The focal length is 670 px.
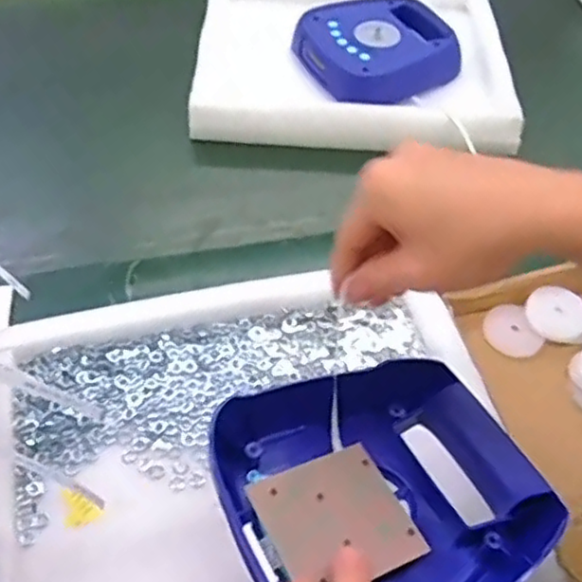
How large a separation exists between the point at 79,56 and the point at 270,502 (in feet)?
2.207

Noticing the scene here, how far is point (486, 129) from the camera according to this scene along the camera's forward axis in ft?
2.343

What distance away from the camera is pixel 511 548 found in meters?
0.373

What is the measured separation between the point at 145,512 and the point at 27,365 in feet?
0.480

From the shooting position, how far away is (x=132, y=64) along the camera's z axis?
0.842 m

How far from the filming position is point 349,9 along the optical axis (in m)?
0.782

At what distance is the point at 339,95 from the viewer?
74.6 centimetres

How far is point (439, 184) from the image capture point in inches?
13.12

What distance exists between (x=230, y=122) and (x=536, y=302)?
36.2 cm

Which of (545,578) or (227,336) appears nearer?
(545,578)

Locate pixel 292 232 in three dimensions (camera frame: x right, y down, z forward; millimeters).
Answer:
(1, -56, 647)

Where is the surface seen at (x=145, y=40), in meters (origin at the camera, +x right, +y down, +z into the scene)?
(-0.178, -0.307, 0.831)

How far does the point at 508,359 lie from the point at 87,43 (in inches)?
24.81

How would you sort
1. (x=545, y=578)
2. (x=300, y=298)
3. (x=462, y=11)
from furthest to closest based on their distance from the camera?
(x=462, y=11) → (x=300, y=298) → (x=545, y=578)

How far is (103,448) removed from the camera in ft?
1.573

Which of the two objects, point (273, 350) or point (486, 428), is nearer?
point (486, 428)

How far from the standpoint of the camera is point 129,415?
1.617 ft

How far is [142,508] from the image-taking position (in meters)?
0.451

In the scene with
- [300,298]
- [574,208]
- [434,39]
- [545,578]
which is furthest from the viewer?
[434,39]

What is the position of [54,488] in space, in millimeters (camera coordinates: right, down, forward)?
(-161, 135, 459)

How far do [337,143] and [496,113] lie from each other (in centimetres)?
18.2

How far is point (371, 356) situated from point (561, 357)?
0.539 feet

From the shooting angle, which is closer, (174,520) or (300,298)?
(174,520)
